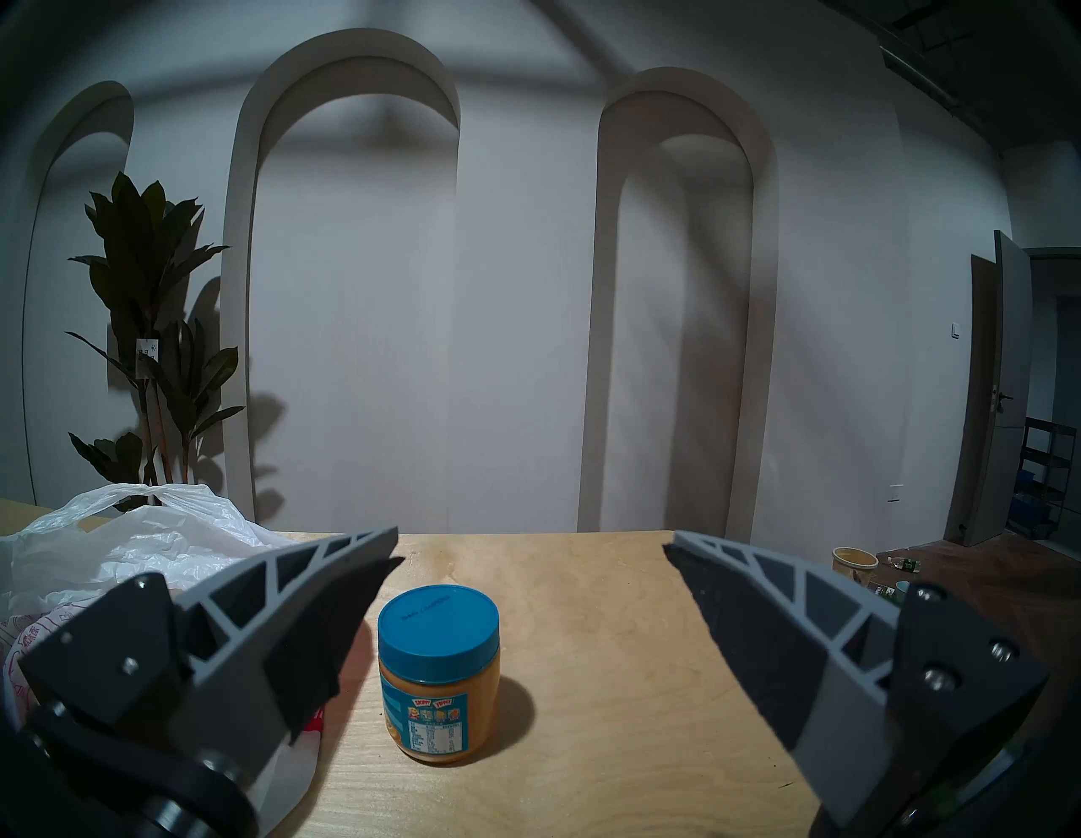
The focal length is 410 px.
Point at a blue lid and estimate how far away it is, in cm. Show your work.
Position in the image: (437, 629)
Edge pixels: (378, 635), (498, 633)
Size in the image = √((498 − 378)² + (635 − 633)²) = 120 px
Actual size ≈ 7.0 cm
Distance from the camera = focal length × actual size / size in the image = 410 × 7.0 / 120 = 23.9 cm
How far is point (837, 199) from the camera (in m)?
1.611
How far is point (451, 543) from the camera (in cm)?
52.7
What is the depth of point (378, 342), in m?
1.566
